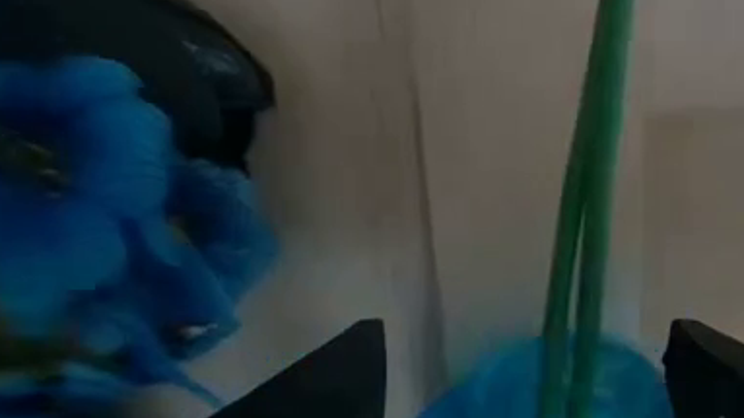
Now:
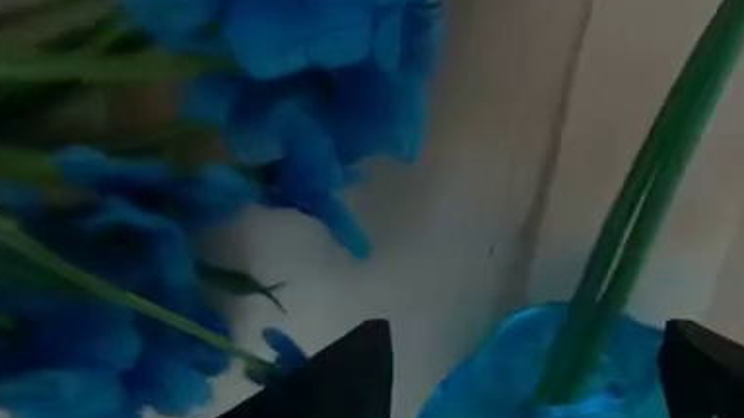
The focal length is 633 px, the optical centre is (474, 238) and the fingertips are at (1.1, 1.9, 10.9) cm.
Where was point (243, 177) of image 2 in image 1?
[97, 369]
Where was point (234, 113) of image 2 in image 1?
[66, 319]
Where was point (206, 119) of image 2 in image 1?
[33, 335]
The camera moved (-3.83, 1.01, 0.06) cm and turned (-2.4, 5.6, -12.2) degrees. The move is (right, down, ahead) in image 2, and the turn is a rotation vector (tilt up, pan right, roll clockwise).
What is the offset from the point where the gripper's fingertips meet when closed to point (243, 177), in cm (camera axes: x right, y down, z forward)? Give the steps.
Match in image 1: (97, 369)
Lens distortion: small
Without the rotation = (97, 369) rotated by (2.4, -5.6, 12.2) degrees = (-8, 255)
Disparity in x = -8 - 243 = -251 px
Pixels from centre = -8 - 474 = -482 px
Depth = (focal length * move right - pixels from centre * move ahead) / disparity = (633 * (-3.83) - (-482) * 0.06) / (-251) = (-2424.39 - (-28.92)) / (-251) = -2395.47 / (-251) = 9.5 cm
Right of the camera = (x - centre x) * depth / focal length = (243 - 474) * 9.5 / 633 = -3.5 cm
Down from the camera = (y - centre y) * depth / focal length = (177 - 238) * 9.5 / 633 = -0.9 cm
From the fingertips = (right, down, depth) - fingertips = (-3.5, -0.9, 9.5) - (1.1, 1.9, 10.9) = (-4.6, -2.8, -1.4) cm
Between the fingers? no
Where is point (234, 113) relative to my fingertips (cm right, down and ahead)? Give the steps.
Match in image 1: (66, 319)
Lens distortion: small
Without the rotation = (66, 319) rotated by (2.4, -5.6, 12.2) degrees = (-32, 196)
Disparity in x = -32 - 234 = -266 px
Pixels from centre = -32 - 474 = -506 px
Depth = (focal length * move right - pixels from centre * move ahead) / disparity = (633 * (-3.83) - (-506) * 0.06) / (-266) = (-2424.39 - (-30.36)) / (-266) = -2394.03 / (-266) = 9.0 cm
Right of the camera = (x - centre x) * depth / focal length = (234 - 474) * 9.0 / 633 = -3.4 cm
Down from the camera = (y - centre y) * depth / focal length = (113 - 238) * 9.0 / 633 = -1.8 cm
From the fingertips = (right, down, depth) - fingertips = (-3.4, -1.8, 9.0) - (1.1, 1.9, 10.9) = (-4.5, -3.7, -1.9) cm
Between the fingers? no
